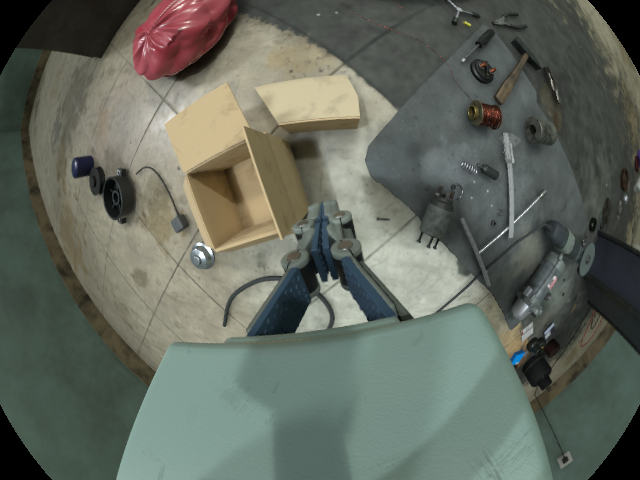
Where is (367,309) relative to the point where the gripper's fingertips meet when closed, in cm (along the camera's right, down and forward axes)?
(1.5, 4.2, -8.3)

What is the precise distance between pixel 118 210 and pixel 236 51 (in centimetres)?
54.6

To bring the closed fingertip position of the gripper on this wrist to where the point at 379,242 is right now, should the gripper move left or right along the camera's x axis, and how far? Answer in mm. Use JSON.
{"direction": "right", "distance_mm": 110}

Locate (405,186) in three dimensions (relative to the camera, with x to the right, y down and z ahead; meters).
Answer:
(0.154, -0.096, 0.362)

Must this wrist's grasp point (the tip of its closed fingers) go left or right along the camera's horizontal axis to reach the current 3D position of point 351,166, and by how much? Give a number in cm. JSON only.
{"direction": "right", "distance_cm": 5.1}

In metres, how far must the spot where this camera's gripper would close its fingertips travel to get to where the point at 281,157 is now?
0.174

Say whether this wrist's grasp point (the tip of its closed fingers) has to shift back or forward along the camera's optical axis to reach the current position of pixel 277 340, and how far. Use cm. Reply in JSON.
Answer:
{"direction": "back", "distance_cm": 11.5}

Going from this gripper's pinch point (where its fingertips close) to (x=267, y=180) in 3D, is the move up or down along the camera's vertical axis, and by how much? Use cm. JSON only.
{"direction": "up", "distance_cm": 5.0}

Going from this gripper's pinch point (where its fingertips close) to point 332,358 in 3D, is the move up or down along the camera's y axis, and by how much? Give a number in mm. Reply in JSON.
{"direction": "down", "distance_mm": 38}

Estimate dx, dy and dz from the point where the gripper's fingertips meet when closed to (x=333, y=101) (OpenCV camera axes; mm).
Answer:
(16, -200, 117)

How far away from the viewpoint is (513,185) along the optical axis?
31.6 centimetres

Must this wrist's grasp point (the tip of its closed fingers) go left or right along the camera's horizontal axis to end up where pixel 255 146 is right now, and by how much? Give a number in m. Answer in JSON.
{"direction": "left", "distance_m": 0.072}

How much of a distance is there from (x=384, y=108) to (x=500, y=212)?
0.323m

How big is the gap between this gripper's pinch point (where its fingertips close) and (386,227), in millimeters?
257

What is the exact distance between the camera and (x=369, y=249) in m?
0.414

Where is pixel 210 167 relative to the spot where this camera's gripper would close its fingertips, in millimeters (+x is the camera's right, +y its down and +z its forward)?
(-186, -107, 144)

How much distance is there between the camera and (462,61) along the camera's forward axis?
258 mm

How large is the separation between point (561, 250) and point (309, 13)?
79.9 centimetres

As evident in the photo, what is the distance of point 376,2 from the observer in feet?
0.779

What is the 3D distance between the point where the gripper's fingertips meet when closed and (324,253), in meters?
0.056
